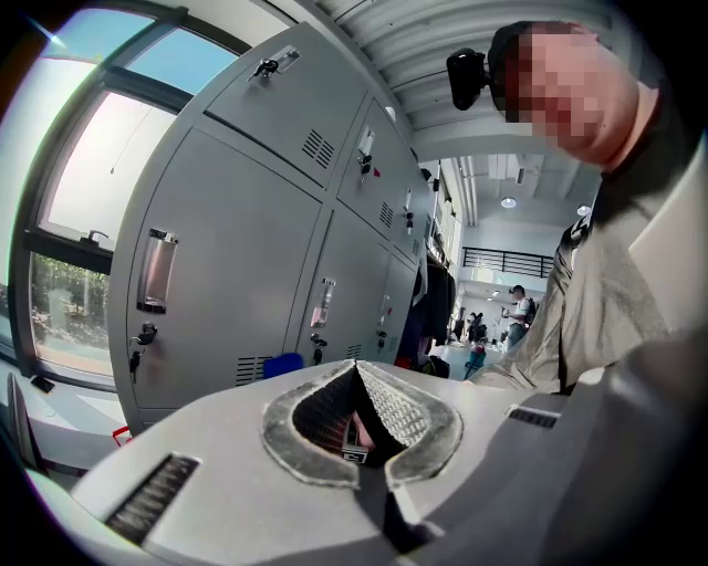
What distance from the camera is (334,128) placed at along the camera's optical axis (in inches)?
11.81

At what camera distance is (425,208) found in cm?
76.9

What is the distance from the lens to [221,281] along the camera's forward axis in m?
0.21

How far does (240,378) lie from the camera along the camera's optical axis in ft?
0.79

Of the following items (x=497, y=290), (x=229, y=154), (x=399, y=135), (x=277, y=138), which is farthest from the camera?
(x=497, y=290)

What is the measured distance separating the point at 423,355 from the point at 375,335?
1133 millimetres

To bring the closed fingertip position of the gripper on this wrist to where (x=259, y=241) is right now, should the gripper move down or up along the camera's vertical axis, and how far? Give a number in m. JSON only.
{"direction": "up", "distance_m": 0.118}

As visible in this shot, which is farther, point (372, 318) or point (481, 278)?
point (481, 278)

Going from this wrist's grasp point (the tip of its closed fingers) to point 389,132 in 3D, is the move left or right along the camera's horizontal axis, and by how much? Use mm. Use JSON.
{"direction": "right", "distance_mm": 116}

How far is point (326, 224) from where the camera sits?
33.9 centimetres

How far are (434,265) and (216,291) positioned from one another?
155.1 centimetres

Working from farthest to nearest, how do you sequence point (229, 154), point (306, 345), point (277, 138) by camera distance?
point (306, 345)
point (277, 138)
point (229, 154)

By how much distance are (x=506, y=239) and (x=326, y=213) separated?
6.45 meters

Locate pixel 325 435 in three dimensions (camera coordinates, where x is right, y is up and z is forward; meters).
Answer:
(-0.015, -0.084, 0.071)

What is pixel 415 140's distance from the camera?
1.27 meters

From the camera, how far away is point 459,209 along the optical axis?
4.37 metres

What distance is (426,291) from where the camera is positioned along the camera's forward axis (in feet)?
4.20

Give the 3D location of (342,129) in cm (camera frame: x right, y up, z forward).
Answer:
(-2.8, 36.3, 31.6)

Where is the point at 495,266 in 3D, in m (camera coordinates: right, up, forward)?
(4.601, 0.485, 4.502)

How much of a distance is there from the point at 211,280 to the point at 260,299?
8.3 cm

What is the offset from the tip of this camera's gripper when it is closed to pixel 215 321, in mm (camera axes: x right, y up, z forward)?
(-215, -6, 95)

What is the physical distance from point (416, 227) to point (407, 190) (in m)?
0.17

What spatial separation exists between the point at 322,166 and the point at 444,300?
4.761 ft

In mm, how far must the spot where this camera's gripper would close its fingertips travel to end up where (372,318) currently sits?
431

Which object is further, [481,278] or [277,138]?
[481,278]

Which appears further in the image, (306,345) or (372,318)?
(372,318)

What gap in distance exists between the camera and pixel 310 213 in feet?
1.00
